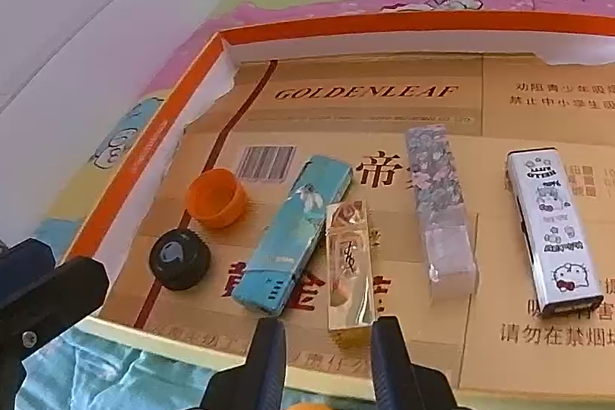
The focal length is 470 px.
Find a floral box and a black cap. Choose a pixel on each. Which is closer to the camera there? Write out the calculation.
Floral box: at (439, 211), depth ≈ 18.6 cm
Black cap: at (178, 259), depth ≈ 21.4 cm
Comparison: 18.6 < 21.4
Closer: floral box
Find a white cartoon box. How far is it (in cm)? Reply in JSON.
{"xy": [550, 242], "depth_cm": 17.3}
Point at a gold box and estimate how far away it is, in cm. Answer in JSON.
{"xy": [353, 277], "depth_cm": 18.0}
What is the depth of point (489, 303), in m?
0.177
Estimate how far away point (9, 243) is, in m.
0.260
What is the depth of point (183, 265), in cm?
21.1
